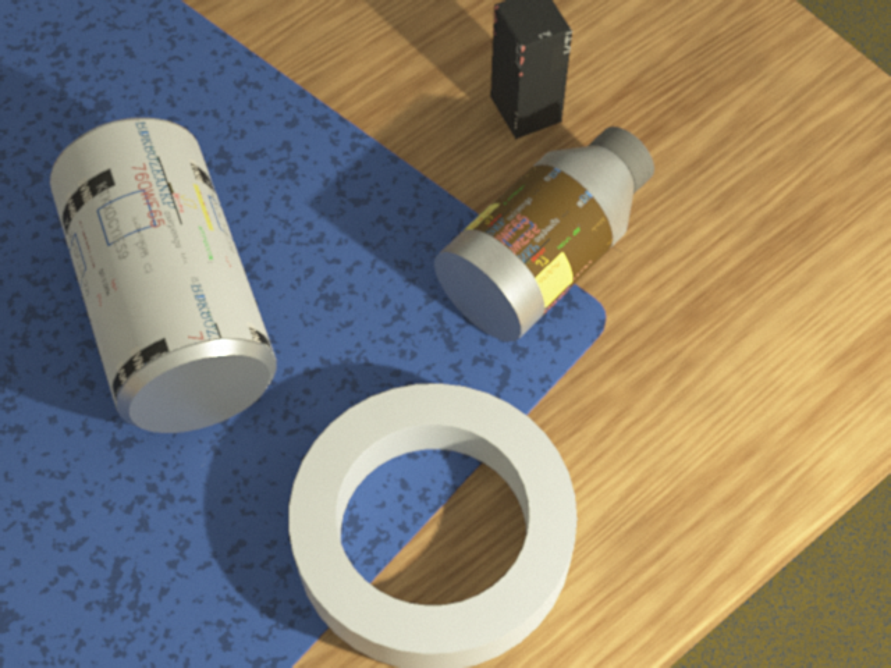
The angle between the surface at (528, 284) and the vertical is 44 degrees.
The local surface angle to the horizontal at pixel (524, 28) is 0 degrees.
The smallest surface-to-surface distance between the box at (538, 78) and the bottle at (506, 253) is 3.1 centimetres.
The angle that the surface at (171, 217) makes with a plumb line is 70 degrees.
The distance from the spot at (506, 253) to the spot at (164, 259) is 13.7 centimetres.
